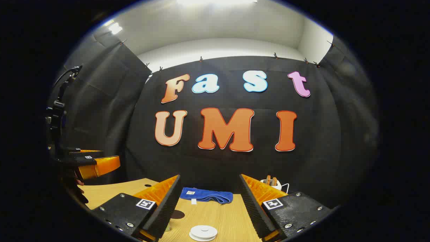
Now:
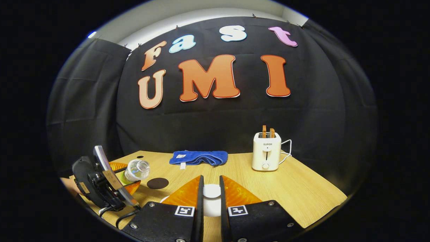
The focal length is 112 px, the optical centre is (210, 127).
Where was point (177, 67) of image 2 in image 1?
[199, 112]
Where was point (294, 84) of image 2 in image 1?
[299, 138]
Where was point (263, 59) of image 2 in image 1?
[278, 115]
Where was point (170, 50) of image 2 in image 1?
[193, 89]
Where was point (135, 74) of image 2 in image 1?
[154, 103]
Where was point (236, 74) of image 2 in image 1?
[252, 130]
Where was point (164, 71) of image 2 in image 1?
[185, 112]
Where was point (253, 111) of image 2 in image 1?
[261, 162]
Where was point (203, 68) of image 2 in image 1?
[224, 120]
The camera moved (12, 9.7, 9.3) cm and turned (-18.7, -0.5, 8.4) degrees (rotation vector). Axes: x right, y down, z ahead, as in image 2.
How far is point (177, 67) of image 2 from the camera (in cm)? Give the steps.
Same point in image 1: (199, 112)
Lens distortion: too large to triangulate
Depth by eye ≈ 68.2 cm
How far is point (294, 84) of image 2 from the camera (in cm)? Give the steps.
Same point in image 1: (299, 138)
Lens distortion: too large to triangulate
Depth by eye ≈ 46.2 cm
